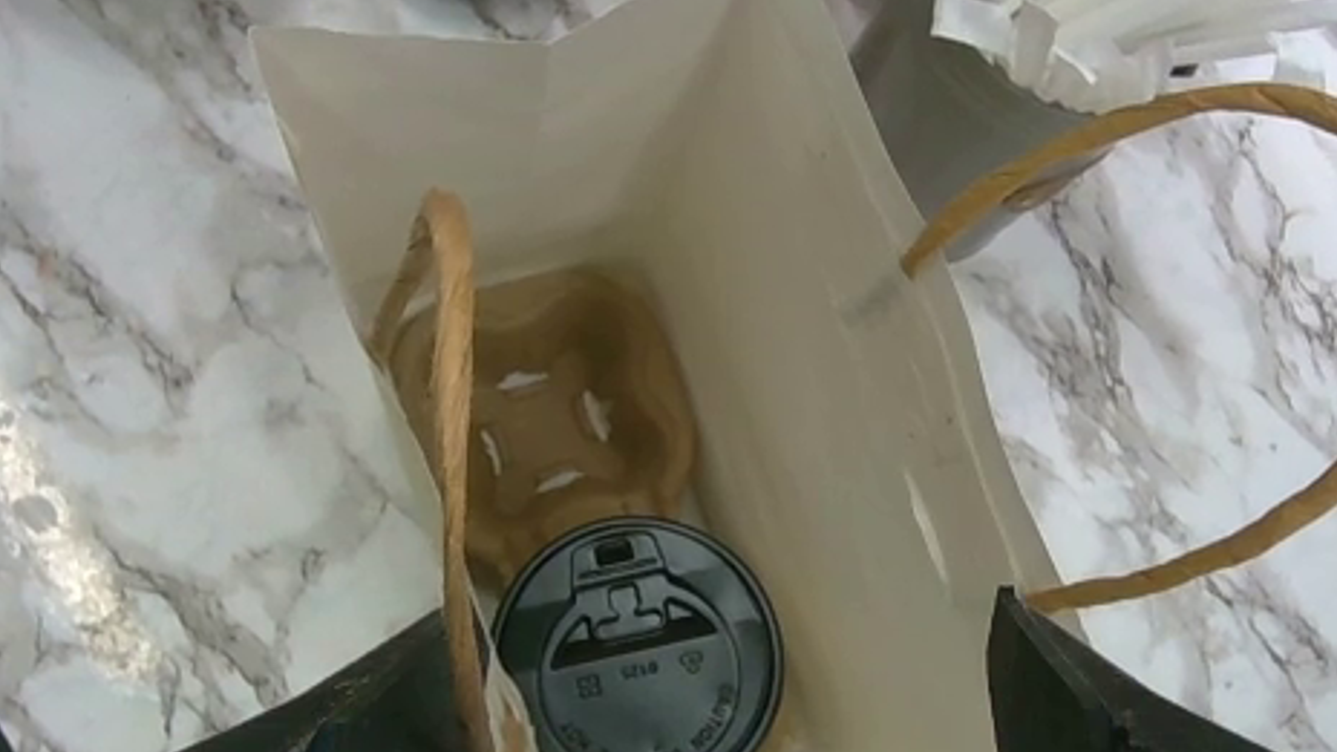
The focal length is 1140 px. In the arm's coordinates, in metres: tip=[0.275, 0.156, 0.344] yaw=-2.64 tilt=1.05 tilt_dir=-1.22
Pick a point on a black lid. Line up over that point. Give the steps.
Black lid: at (641, 649)
Going straight down, the gripper lands at: (601, 652)
Error right in the image: about 0.012 m
Error up in the image: about 0.000 m
Image right, in the arm's axes = (cos(yaw), sin(yaw)) = (cos(-2.64), sin(-2.64)) = (-0.877, -0.481)
Image up, in the arm's axes = (-sin(yaw), cos(yaw)) = (0.481, -0.877)
Move = error right * image right + error up * image up = 0.012 * (-0.877, -0.481) + 0.000 * (0.481, -0.877) = (-0.011, -0.006) m
Goal = tip + move = (0.275, 0.156) + (-0.011, -0.006) = (0.264, 0.150) m
Length of the move = sqrt((-0.011)^2 + (-0.006)^2) = 0.013 m
Lined up before moving (within 0.02 m)? 0.013 < 0.02, so yes
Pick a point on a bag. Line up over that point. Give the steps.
Bag: at (687, 145)
Going straight down, the gripper lands at: (601, 652)
Error right in the image: about 0.020 m
Error up in the image: about 0.144 m
Image right, in the arm's axes = (cos(yaw), sin(yaw)) = (cos(-2.64), sin(-2.64)) = (-0.877, -0.481)
Image up, in the arm's axes = (-sin(yaw), cos(yaw)) = (0.481, -0.877)
Move = error right * image right + error up * image up = 0.020 * (-0.877, -0.481) + 0.144 * (0.481, -0.877) = (0.052, -0.136) m
Goal = tip + move = (0.275, 0.156) + (0.052, -0.136) = (0.327, 0.020) m
Length of the move = sqrt(0.052^2 + (-0.136)^2) = 0.146 m
Lined up before moving (within 0.02 m)? 0.146 >= 0.02, so no
